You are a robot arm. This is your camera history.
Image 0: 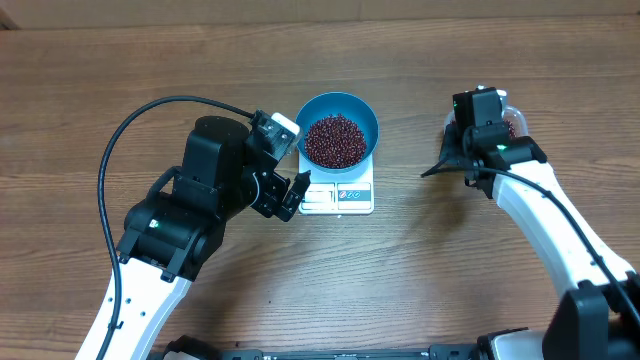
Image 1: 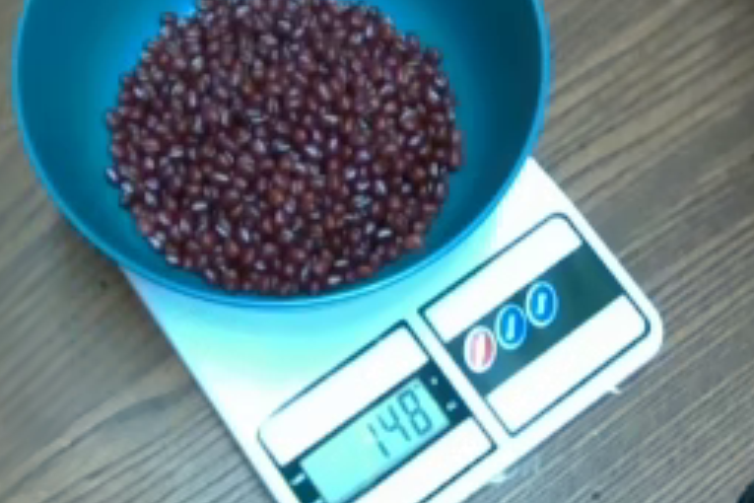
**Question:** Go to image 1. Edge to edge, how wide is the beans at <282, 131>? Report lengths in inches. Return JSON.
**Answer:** {"result_in": 4.9}

